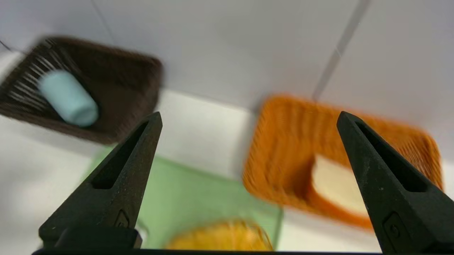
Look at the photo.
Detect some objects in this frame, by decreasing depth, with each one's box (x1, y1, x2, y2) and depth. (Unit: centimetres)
- dark brown basket: [0, 37, 162, 144]; 54.7 cm
- orange basket: [243, 96, 443, 224]; 47.8 cm
- light blue cylinder: [38, 70, 98, 127]; 45.1 cm
- green cutting board: [138, 157, 282, 249]; 42.9 cm
- yellow object: [166, 220, 272, 251]; 36.9 cm
- bread slice: [307, 155, 372, 229]; 34.3 cm

